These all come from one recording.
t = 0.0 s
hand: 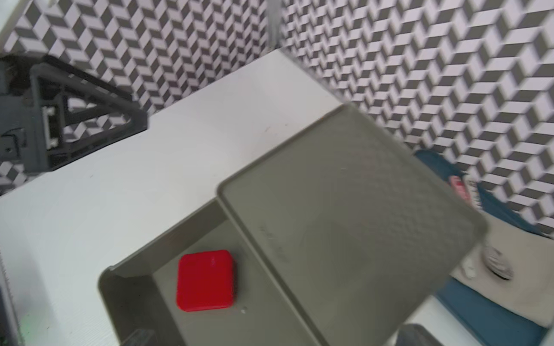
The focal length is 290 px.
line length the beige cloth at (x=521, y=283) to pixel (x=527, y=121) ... 22.7 cm.
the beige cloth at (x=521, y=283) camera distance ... 46.1 cm.
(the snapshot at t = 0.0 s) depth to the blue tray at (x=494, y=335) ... 44.2 cm.
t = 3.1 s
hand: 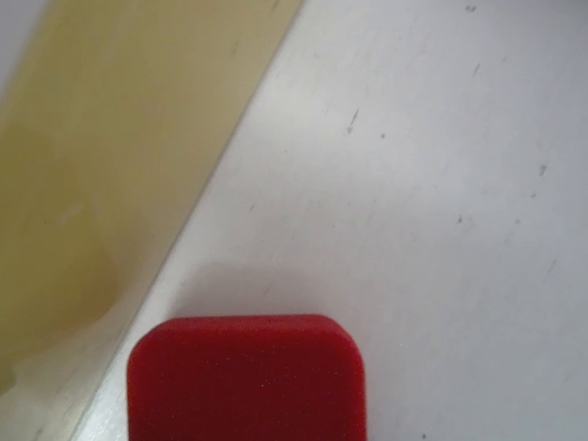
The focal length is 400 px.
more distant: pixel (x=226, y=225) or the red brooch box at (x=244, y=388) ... Pixel (x=226, y=225).
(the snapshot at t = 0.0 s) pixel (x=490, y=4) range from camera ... 39.4 cm.
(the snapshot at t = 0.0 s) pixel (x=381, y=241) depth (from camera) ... 28.0 cm.
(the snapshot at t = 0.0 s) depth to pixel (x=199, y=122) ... 62.4 cm.
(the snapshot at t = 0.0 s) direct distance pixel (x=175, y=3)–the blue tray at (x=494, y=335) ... 77.0 cm.
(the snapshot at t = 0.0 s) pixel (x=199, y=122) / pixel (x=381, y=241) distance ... 46.5 cm.
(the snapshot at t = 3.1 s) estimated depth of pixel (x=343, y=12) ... 11.5 cm.
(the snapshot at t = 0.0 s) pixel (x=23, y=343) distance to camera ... 40.0 cm.
